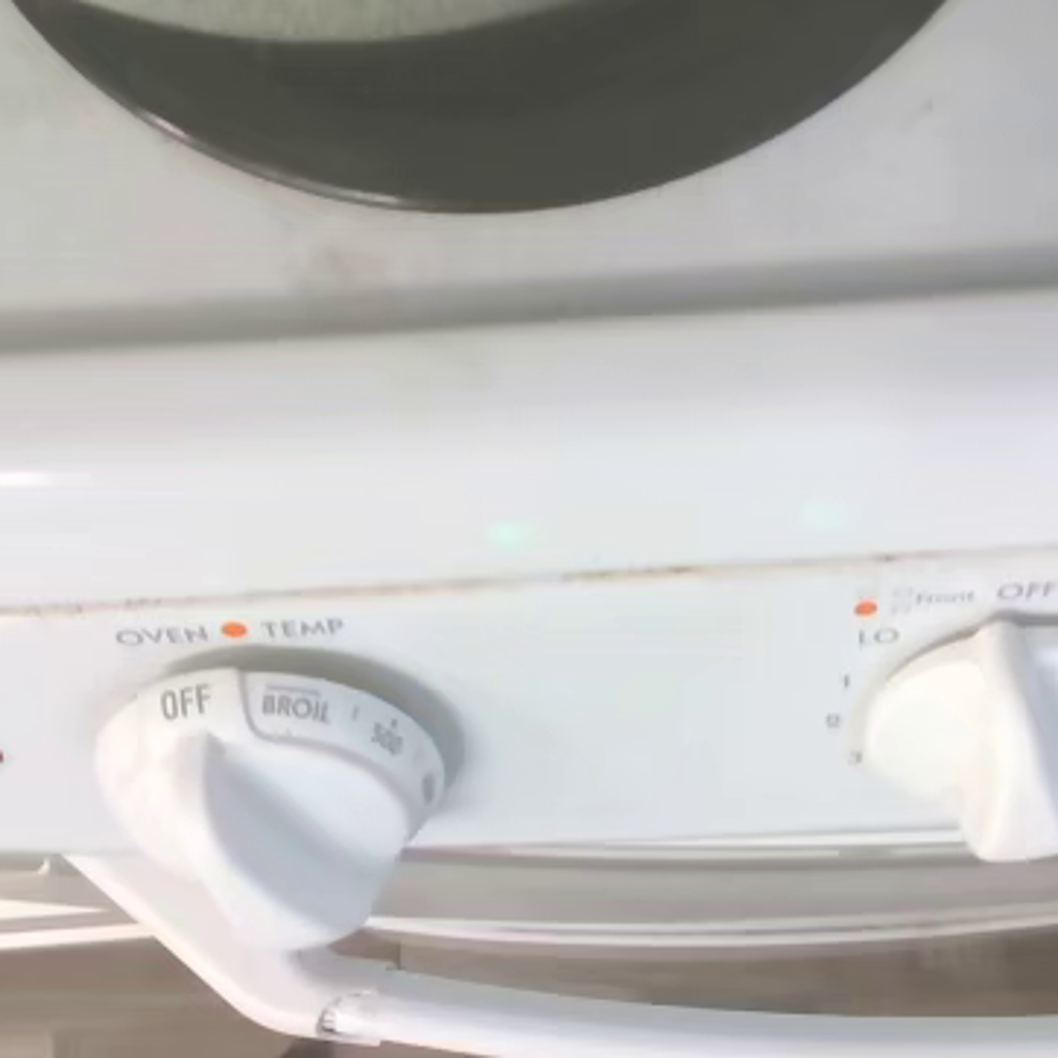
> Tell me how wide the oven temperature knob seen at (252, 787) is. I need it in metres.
0.041 m.
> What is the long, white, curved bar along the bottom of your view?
oven door handle
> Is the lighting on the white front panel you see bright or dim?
bright
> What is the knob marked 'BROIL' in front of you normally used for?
setting the oven temperature
